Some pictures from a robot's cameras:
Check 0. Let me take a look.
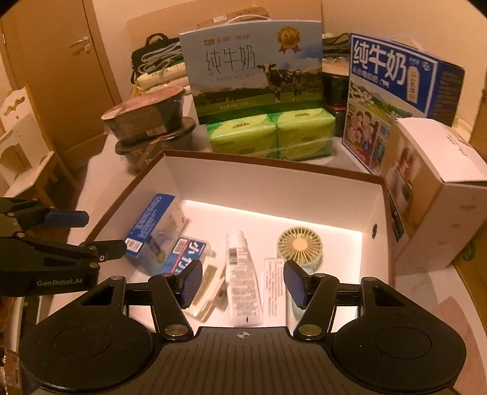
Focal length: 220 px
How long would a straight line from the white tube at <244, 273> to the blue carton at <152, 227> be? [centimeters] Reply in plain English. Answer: Straight line: 14.4 centimeters.
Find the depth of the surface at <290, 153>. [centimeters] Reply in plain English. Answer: The surface at <290, 153> sits about 45.5 centimeters away.
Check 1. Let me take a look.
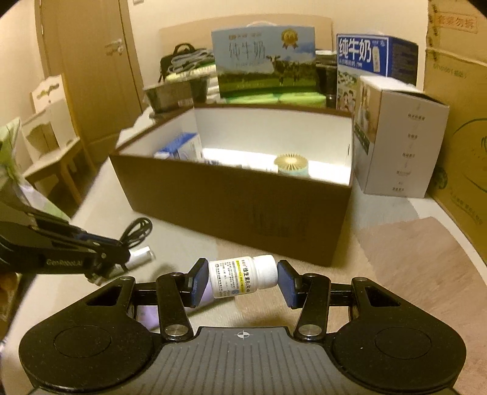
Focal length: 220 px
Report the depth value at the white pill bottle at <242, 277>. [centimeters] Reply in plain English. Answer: Roughly 12.5 centimeters from the viewpoint.
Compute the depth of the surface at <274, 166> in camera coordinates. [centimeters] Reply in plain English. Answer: Estimated at 36.7 centimeters.
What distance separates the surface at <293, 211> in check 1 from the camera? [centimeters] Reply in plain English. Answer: 22.3 centimeters or so.
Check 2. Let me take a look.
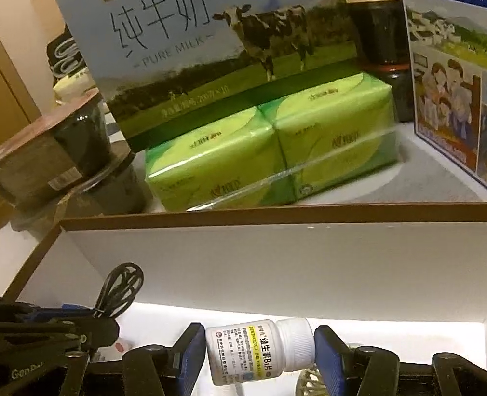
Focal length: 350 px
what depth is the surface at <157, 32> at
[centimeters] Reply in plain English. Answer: The surface at <157, 32> sits about 32.2 centimeters away.
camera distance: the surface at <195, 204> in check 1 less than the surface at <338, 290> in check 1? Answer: no
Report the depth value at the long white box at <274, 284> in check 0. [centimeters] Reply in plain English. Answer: 26.0 centimeters, roughly.
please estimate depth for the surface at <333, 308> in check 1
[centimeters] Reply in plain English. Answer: I'd estimate 21.3 centimeters.
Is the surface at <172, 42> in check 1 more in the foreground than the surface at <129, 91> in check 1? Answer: yes
